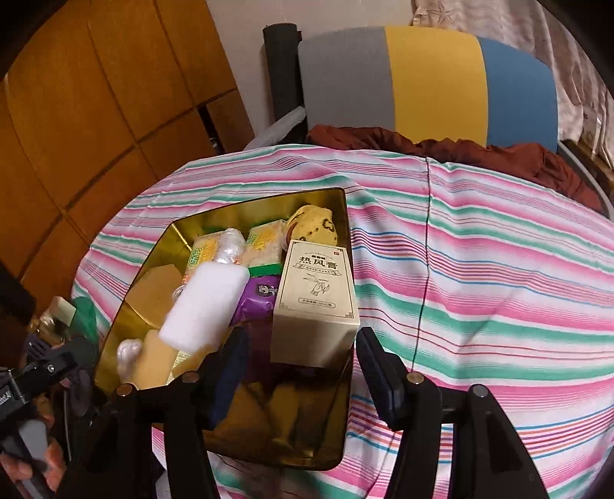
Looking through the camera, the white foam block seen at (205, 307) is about 7.7 inches away.
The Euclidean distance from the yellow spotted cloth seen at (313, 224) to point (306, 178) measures 7.5 inches.
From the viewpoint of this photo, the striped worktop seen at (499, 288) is 7.2 inches away.
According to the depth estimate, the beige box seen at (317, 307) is 4.7 inches from the camera.
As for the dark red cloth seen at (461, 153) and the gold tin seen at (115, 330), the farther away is the dark red cloth.
